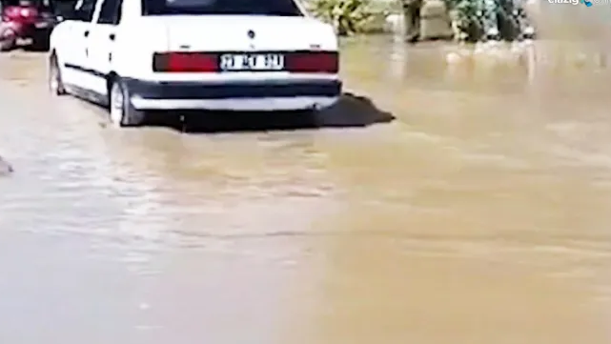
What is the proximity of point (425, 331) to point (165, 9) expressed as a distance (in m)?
6.16

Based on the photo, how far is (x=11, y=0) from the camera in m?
22.0

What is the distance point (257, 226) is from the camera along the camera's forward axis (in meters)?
7.82

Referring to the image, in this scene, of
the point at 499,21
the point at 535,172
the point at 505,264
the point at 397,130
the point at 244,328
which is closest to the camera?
the point at 244,328

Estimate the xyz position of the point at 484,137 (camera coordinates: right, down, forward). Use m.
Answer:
(1.48, -0.28, 11.16)

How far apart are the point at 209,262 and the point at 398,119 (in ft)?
18.5

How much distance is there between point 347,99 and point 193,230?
20.7ft

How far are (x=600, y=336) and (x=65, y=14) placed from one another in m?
10.3

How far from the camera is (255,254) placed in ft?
23.3

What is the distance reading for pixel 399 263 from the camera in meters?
6.97

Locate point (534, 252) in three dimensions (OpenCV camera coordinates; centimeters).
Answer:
(121, 43, 718)

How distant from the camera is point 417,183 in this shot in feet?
29.9

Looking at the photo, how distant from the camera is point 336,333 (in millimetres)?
5727

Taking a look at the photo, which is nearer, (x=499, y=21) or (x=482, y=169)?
(x=482, y=169)

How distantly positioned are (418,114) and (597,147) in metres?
2.40

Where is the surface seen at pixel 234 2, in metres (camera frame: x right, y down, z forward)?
(-0.61, -1.45, 11.56)

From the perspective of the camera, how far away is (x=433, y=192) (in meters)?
8.82

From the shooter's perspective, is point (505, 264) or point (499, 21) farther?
point (499, 21)

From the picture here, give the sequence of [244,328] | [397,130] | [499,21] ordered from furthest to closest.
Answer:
[499,21] > [397,130] > [244,328]

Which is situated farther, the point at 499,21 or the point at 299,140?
the point at 499,21

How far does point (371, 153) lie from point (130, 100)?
7.09ft

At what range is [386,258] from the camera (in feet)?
23.2

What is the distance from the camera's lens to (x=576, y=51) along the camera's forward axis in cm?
2027
